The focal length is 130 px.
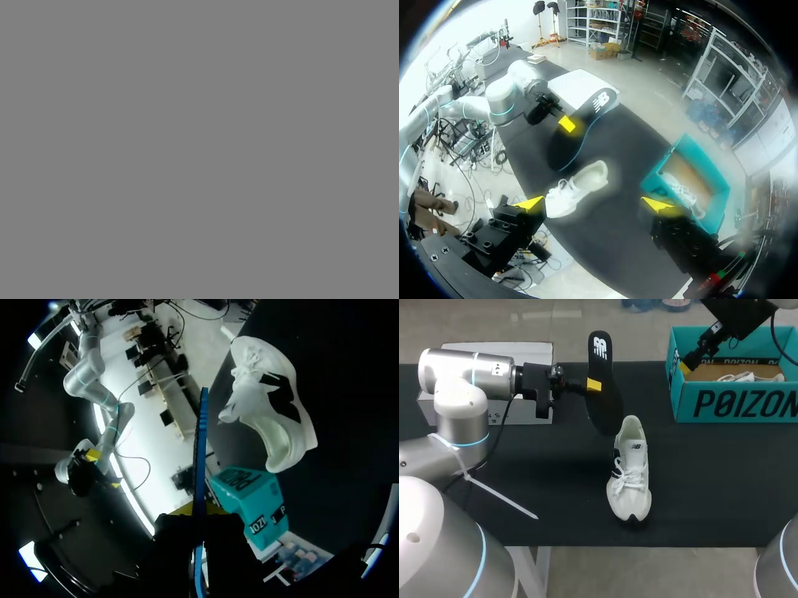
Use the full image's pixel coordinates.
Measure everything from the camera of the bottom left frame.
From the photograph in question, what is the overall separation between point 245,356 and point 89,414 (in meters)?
3.994

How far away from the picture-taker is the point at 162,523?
0.224 feet

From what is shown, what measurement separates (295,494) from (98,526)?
3.185 meters

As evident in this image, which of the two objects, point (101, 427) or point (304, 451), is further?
point (101, 427)

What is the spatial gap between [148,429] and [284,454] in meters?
3.265

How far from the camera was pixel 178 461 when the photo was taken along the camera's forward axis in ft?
10.358

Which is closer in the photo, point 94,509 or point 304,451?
point 304,451

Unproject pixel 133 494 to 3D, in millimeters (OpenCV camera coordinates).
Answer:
(-1728, 1108, 3008)

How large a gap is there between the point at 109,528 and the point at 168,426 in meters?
2.896

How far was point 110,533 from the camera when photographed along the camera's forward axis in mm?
2021

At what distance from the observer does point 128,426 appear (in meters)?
3.012

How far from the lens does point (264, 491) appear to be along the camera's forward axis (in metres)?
0.368

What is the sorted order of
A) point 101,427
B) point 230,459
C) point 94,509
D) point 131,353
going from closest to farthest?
point 230,459 → point 94,509 → point 101,427 → point 131,353

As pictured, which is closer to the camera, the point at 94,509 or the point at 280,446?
the point at 280,446

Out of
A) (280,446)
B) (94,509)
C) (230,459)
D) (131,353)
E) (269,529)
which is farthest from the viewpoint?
(131,353)

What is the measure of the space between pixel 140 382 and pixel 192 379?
161.2 cm

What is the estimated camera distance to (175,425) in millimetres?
3103

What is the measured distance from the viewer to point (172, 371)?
3.288 metres

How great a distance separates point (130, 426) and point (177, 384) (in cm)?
171.7

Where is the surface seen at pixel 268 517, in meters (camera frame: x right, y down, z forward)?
(0.236, 0.227, 0.368)

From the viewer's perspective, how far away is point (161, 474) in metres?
3.094

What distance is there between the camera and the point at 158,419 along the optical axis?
122.95 inches

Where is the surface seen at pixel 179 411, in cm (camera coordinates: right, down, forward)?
(-53.6, -103.6, 328.5)
